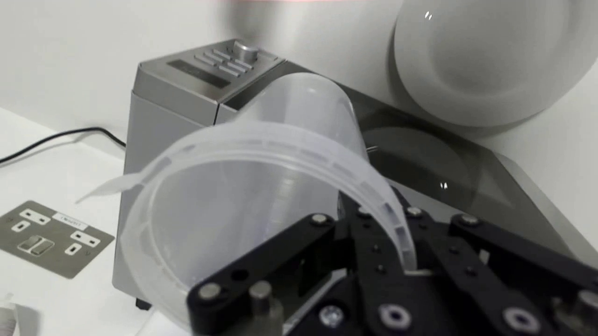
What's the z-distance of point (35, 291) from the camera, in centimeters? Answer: about 39.4 cm
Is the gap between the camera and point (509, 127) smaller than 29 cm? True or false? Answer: false
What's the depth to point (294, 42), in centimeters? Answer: about 46.6 cm
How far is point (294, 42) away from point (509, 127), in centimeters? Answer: about 32.9 cm
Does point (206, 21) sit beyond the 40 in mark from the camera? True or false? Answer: false
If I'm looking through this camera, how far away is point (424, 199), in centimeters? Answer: about 26.4 cm
